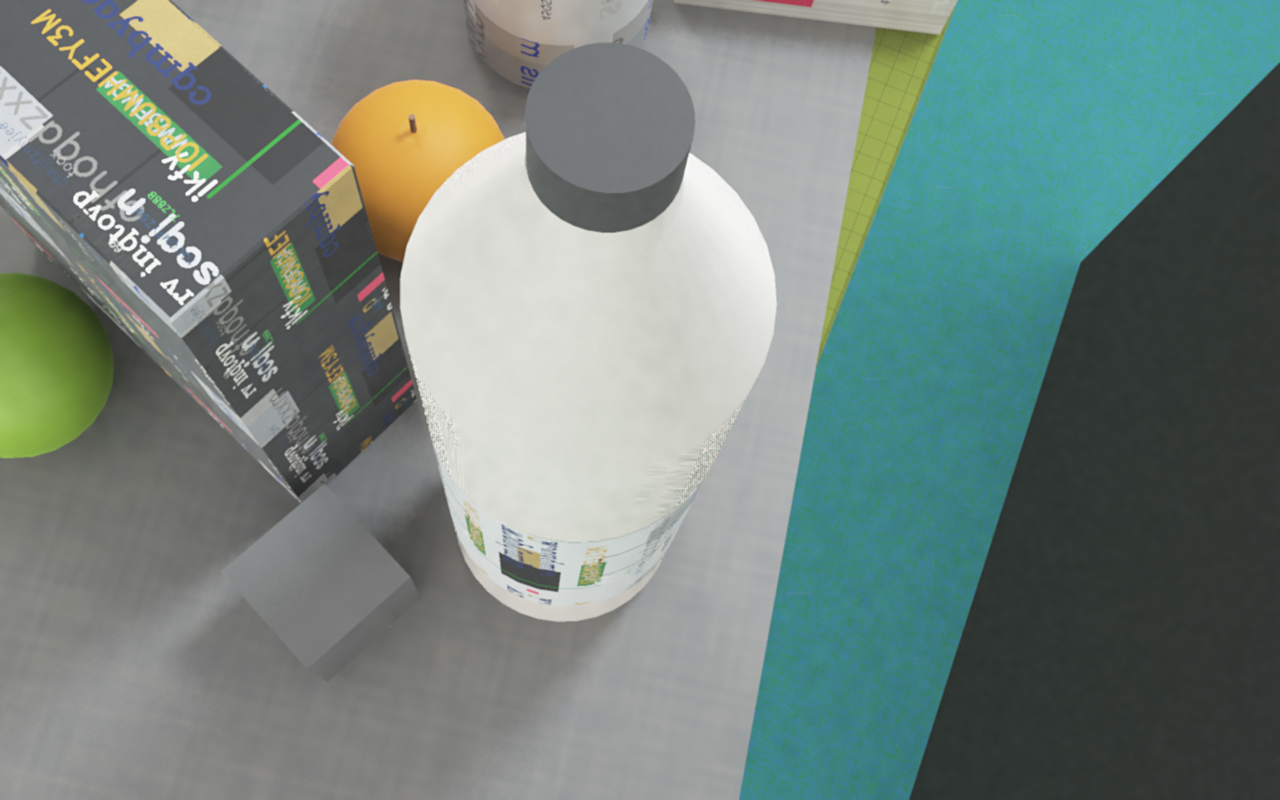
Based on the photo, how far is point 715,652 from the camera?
0.51 meters

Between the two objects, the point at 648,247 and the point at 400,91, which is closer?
the point at 648,247

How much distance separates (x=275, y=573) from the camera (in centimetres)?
45.6

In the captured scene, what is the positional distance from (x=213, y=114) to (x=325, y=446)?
169mm

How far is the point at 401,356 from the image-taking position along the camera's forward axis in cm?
47.5

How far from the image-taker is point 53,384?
0.46m

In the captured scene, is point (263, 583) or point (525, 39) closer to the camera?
point (263, 583)

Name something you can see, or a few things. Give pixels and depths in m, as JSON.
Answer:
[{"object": "box", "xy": [202, 226], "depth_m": 0.329}]

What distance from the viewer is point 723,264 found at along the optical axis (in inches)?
10.63

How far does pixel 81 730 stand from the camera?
0.48 m

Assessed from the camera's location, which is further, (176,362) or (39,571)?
(39,571)

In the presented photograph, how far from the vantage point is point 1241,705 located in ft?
2.33

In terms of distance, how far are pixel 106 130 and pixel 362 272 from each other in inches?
3.35

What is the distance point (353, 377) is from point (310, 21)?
0.21 meters

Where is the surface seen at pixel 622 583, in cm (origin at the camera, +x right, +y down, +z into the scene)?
(-0.6, 6.4, 44.9)

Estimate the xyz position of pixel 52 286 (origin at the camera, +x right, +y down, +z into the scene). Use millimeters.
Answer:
(-220, -43, 480)

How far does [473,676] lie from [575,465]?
237 millimetres

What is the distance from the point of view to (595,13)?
1.706 feet
